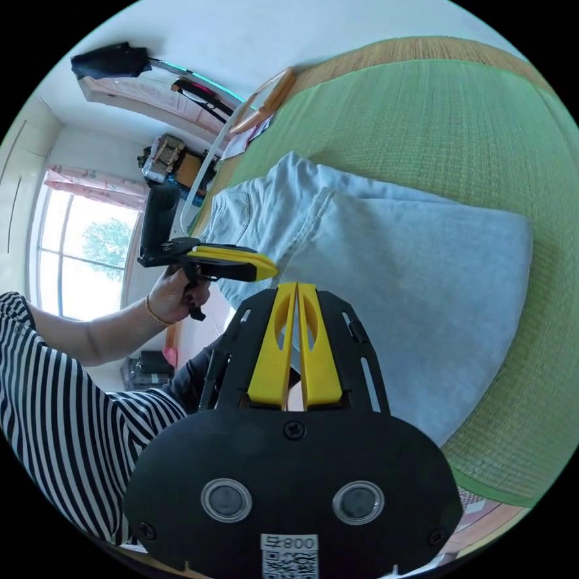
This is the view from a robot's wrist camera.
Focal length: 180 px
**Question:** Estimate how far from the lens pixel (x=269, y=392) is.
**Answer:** Roughly 61 mm.

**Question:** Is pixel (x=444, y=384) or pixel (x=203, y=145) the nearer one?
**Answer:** That would be pixel (x=444, y=384).

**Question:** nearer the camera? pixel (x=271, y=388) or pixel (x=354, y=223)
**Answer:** Pixel (x=271, y=388) sits closer.

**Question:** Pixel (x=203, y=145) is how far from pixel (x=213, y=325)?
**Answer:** I get 2525 mm.

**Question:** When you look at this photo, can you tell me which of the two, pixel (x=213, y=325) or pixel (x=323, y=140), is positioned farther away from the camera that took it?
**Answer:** Pixel (x=213, y=325).

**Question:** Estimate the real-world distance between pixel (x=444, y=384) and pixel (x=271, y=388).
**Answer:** ~199 mm

